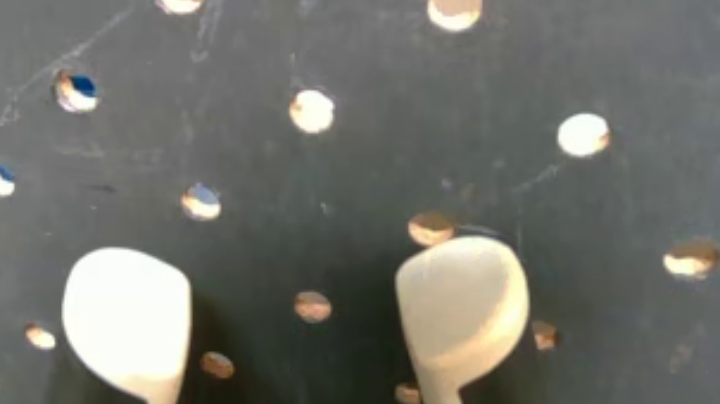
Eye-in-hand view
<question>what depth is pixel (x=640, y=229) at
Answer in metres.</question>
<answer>About 0.080 m.</answer>
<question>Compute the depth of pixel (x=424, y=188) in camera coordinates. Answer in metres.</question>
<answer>About 0.080 m.</answer>
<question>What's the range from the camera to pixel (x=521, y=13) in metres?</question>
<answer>About 0.069 m.</answer>
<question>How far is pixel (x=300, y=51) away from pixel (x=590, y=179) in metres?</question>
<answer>About 0.031 m.</answer>
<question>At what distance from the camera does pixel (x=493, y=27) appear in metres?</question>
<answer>About 0.070 m.</answer>
